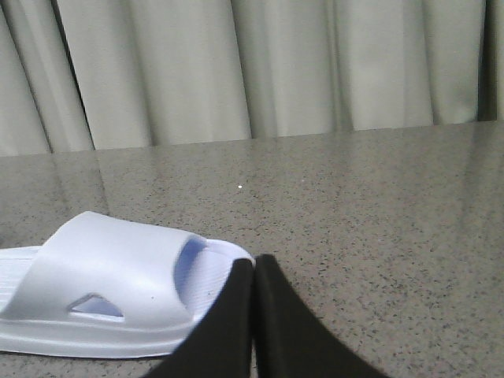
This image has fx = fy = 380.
Along where the gripper points, the separation between its tips and the slipper at (113, 287) is 8.5 cm.
Aiming the tool tip at the slipper at (113, 287) without moving forward requires 7.9 cm to the left and 6.1 cm down.
